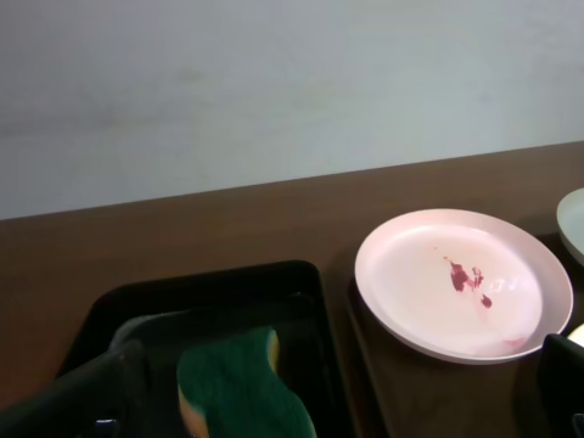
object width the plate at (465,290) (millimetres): 183
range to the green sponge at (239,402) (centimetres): 24.6
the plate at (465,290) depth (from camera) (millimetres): 360
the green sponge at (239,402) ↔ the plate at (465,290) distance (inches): 8.5
